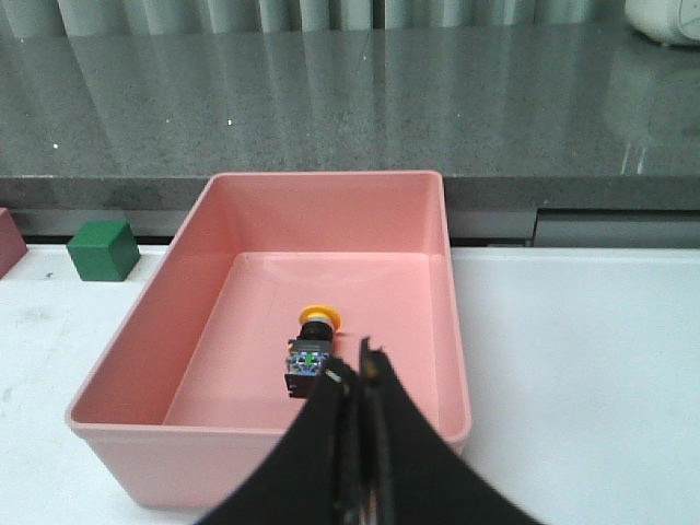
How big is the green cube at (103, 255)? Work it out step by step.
Physical span ≈ 6.5 cm
Edges: (103, 221), (103, 280)
Span in pixels = 280 - 221 = 59 px
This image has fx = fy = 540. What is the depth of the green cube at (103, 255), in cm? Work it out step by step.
Depth = focal length * physical span / span in pixels = 540 * 6.5 / 59 = 59.5 cm
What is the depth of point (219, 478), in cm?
34.3
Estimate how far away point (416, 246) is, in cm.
59.3
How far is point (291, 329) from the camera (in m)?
0.512
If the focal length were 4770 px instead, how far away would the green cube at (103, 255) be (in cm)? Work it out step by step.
Depth = focal length * physical span / span in pixels = 4770 * 6.5 / 59 = 525.5 cm
